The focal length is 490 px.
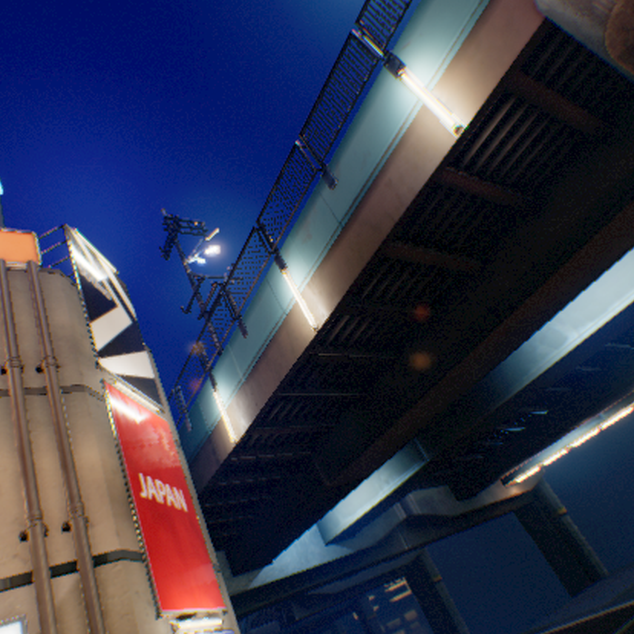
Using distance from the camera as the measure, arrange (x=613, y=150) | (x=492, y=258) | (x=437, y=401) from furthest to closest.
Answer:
(x=437, y=401) > (x=492, y=258) > (x=613, y=150)

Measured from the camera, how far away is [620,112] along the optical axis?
1000cm

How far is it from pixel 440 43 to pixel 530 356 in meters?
11.0

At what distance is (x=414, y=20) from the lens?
373 inches

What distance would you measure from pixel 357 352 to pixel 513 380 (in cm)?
697

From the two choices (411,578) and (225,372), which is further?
(411,578)

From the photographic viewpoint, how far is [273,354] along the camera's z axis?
42.2 ft

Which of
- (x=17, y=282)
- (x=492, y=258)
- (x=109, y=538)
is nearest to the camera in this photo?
(x=109, y=538)

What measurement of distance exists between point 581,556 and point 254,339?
113ft

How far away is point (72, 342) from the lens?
8.96 m

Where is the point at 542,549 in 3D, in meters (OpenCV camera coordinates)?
(17.33, 18.00, 37.36)

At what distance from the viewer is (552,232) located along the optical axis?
10.9m

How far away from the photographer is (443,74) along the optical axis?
897cm

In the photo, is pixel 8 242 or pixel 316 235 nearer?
pixel 8 242

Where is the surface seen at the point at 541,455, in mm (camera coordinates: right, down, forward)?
(14976, 9435, 33018)

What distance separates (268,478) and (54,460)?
10.9 meters

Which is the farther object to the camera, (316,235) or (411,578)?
(411,578)

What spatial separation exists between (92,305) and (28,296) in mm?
1526

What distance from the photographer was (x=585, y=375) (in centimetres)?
2600

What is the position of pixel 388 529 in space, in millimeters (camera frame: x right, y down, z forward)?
(4015, 12144, 27212)

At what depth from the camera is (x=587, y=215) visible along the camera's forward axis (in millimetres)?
10358

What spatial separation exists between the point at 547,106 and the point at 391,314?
5.21 metres

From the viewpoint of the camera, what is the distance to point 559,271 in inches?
430
